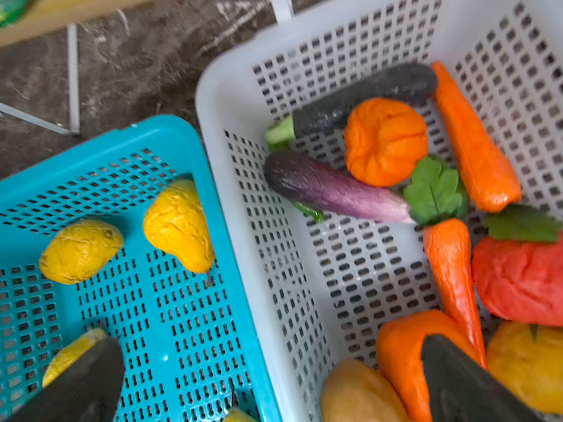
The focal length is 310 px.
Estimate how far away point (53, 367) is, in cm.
28.4
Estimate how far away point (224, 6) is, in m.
0.378
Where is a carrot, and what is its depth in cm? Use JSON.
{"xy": [488, 174], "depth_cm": 25.6}
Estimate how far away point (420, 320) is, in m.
0.235
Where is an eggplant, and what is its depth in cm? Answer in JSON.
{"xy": [406, 82], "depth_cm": 27.6}
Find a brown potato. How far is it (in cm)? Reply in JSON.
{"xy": [363, 410], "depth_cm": 19.9}
